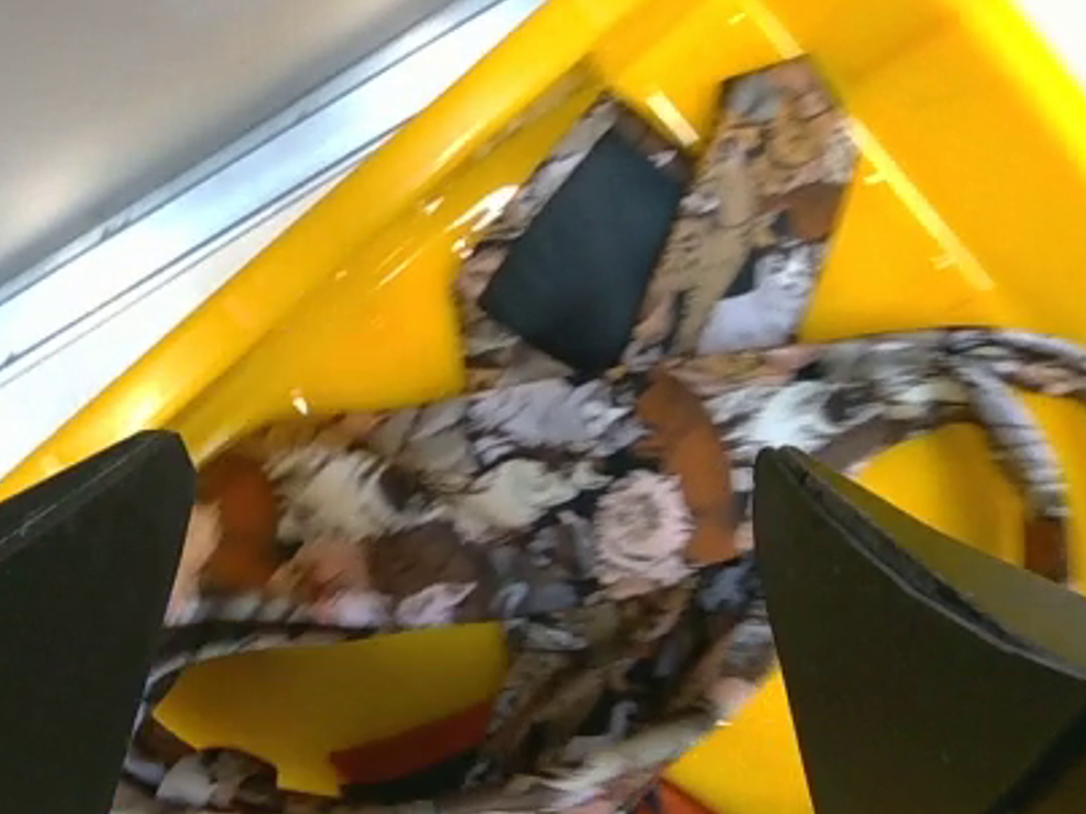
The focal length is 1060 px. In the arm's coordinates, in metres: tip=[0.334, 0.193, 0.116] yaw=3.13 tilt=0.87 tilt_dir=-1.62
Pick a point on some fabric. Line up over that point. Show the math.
Fabric: at (565, 506)
Spot straight below the gripper: (470, 421)
Gap right in the picture ≈ 0.019 m
Gap up in the picture ≈ -0.017 m
Picture right, in the arm's axes = (cos(yaw), sin(yaw)) = (cos(3.13), sin(3.13)) = (-1.000, 0.012)
Picture up, in the arm's axes = (-sin(yaw), cos(yaw)) = (-0.012, -1.000)
Move = gap right × picture right + gap up × picture up = 0.019 × (-1.000, 0.012) + (-0.017) × (-0.012, -1.000) = (-0.019, 0.017) m
Target = tip + move = (0.334, 0.193) + (-0.019, 0.017) = (0.315, 0.210) m
Distance to move = √((-0.019)² + 0.017²) = 0.025 m
Already lined up (within 0.02 m)? 0.025 ≥ 0.02, so no
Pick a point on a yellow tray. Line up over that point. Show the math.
Yellow tray: at (1001, 210)
Spot straight below the gripper: (470, 421)
Gap right in the picture ≈ 0.115 m
Gap up in the picture ≈ 0.045 m
Picture right, in the arm's axes = (cos(yaw), sin(yaw)) = (cos(3.13), sin(3.13)) = (-1.000, 0.012)
Picture up, in the arm's axes = (-sin(yaw), cos(yaw)) = (-0.012, -1.000)
Move = gap right × picture right + gap up × picture up = 0.115 × (-1.000, 0.012) + 0.045 × (-0.012, -1.000) = (-0.116, -0.044) m
Target = tip + move = (0.334, 0.193) + (-0.116, -0.044) = (0.218, 0.149) m
Distance to move = √((-0.116)² + (-0.044)²) = 0.124 m
Already lined up (within 0.02 m)? 0.124 ≥ 0.02, so no
